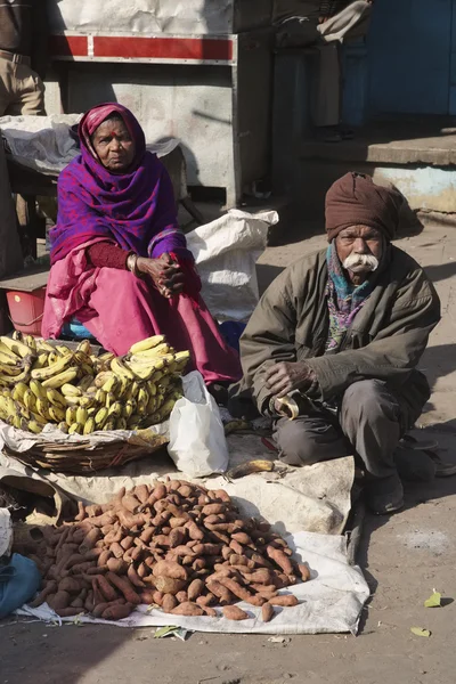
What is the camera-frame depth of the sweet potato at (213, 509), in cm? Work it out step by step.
Edge pixels: (201, 510), (225, 507)
Actual span across the line of sight ≈ 8.8 cm
Span in pixels = √((225 - 201)² + (510 - 507)²) = 24 px
Focal length ≈ 1140 px
Distance = focal length · actual span / span in pixels = 1140 · 8.8 / 24 = 418.0 cm
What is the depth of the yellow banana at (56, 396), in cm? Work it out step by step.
Edge pixels: (46, 388), (66, 406)
Actual span across the line of sight ≈ 10.7 cm
Span in pixels = √((66 - 46)² + (406 - 388)²) = 27 px
Distance = focal length · actual span / span in pixels = 1140 · 10.7 / 27 = 451.8 cm
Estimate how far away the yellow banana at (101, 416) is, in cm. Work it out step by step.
Edge pixels: (104, 406), (99, 429)
Actual span across the line of sight ≈ 9.4 cm
Span in pixels = √((104 - 99)² + (429 - 406)²) = 24 px
Distance = focal length · actual span / span in pixels = 1140 · 9.4 / 24 = 446.5 cm
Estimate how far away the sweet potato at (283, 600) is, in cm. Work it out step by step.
Edge pixels: (268, 602), (299, 602)
Actual span across the line of sight ≈ 10.5 cm
Span in pixels = 299 - 268 = 31 px
Distance = focal length · actual span / span in pixels = 1140 · 10.5 / 31 = 386.1 cm
